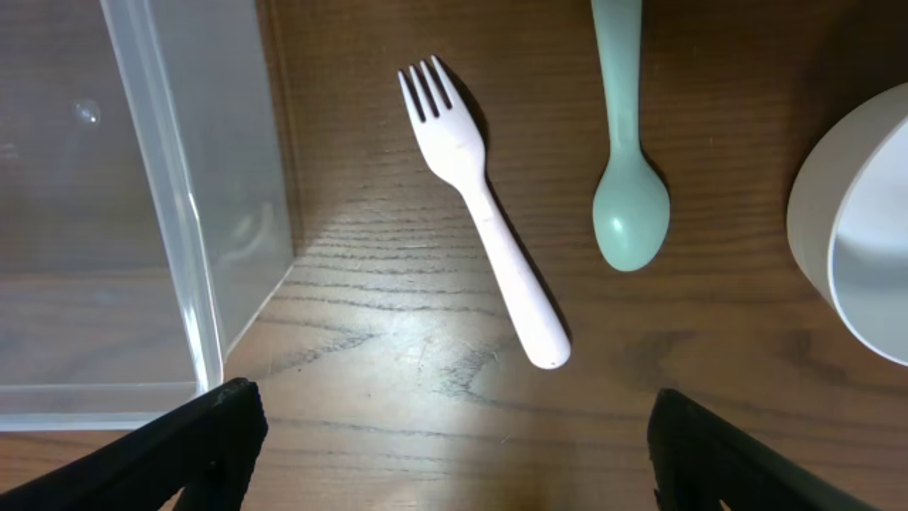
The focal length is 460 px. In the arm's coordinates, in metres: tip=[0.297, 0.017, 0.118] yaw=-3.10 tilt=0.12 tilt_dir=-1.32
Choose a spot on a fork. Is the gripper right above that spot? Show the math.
Fork: at (451, 146)
Where the gripper would land: (458, 242)
Offset right in the picture: about -0.002 m
Offset up in the picture: about 0.045 m
Picture right, in the arm's axes = (cos(yaw), sin(yaw)) = (cos(-3.10), sin(-3.10)) = (-0.999, -0.042)
Picture up, in the arm's axes = (-sin(yaw), cos(yaw)) = (0.042, -0.999)
Move = offset right * picture right + offset up * picture up = -0.002 * (-0.999, -0.042) + 0.045 * (0.042, -0.999) = (0.004, -0.045) m
New position = tip + move = (0.297, 0.017) + (0.004, -0.045) = (0.301, -0.028) m
Length of the move = sqrt(0.004^2 + (-0.045)^2) = 0.045 m
Lined up (within 0.02 m)? 0.045 >= 0.02, so no
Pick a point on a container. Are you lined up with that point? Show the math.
Container: at (146, 253)
Where the gripper would land: (458, 242)
Offset right in the picture: about -0.154 m
Offset up in the picture: about -0.008 m
Picture right, in the arm's axes = (cos(yaw), sin(yaw)) = (cos(-3.10), sin(-3.10)) = (-0.999, -0.042)
Picture up, in the arm's axes = (-sin(yaw), cos(yaw)) = (0.042, -0.999)
Move = offset right * picture right + offset up * picture up = -0.154 * (-0.999, -0.042) + (-0.008) * (0.042, -0.999) = (0.154, 0.014) m
New position = tip + move = (0.297, 0.017) + (0.154, 0.014) = (0.451, 0.031) m
Length of the move = sqrt(0.154^2 + 0.014^2) = 0.155 m
Lined up (within 0.02 m)? 0.155 >= 0.02, so no
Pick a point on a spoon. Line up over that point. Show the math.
Spoon: at (632, 196)
Where the gripper would land: (458, 242)
Offset right in the picture: about 0.076 m
Offset up in the picture: about 0.025 m
Picture right, in the arm's axes = (cos(yaw), sin(yaw)) = (cos(-3.10), sin(-3.10)) = (-0.999, -0.042)
Picture up, in the arm's axes = (-sin(yaw), cos(yaw)) = (0.042, -0.999)
Move = offset right * picture right + offset up * picture up = 0.076 * (-0.999, -0.042) + 0.025 * (0.042, -0.999) = (-0.075, -0.028) m
New position = tip + move = (0.297, 0.017) + (-0.075, -0.028) = (0.222, -0.011) m
Length of the move = sqrt((-0.075)^2 + (-0.028)^2) = 0.080 m
Already lined up (within 0.02 m)? 0.080 >= 0.02, so no
